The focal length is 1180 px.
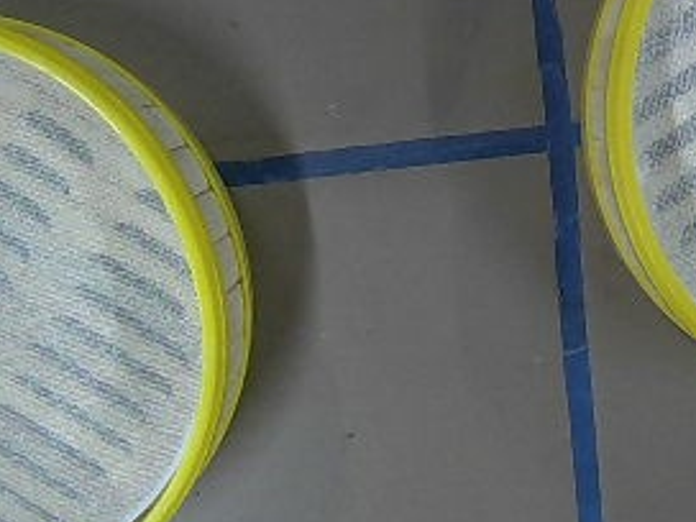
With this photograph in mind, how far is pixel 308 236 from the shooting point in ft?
1.528

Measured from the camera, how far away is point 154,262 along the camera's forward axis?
428 mm

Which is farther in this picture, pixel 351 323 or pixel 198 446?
pixel 351 323

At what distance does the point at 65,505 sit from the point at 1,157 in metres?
0.128

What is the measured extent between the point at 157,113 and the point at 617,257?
0.184m

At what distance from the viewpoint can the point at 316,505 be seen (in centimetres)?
48.1

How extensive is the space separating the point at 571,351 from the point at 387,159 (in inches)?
4.16

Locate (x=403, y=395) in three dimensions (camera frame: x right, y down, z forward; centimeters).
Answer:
(2.2, 5.4, 47.3)

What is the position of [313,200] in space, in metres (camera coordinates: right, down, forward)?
(-0.013, -0.023, 0.464)

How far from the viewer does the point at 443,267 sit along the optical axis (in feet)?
1.527

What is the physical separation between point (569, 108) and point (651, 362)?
4.18 inches

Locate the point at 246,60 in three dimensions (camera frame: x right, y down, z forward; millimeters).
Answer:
(-38, -76, 458)

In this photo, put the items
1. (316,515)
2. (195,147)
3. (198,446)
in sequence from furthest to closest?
(316,515) → (195,147) → (198,446)

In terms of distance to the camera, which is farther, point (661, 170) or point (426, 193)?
point (426, 193)

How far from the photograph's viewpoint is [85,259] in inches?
16.76

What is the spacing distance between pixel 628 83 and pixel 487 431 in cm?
15.4

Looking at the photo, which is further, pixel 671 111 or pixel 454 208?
pixel 454 208

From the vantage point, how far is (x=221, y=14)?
0.457 m

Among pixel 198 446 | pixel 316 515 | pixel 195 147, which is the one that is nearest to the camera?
pixel 198 446

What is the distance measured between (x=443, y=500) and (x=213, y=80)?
0.623 ft

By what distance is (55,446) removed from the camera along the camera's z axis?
439mm

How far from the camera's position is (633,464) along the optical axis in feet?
1.548

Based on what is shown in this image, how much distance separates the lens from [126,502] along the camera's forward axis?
43.4 centimetres
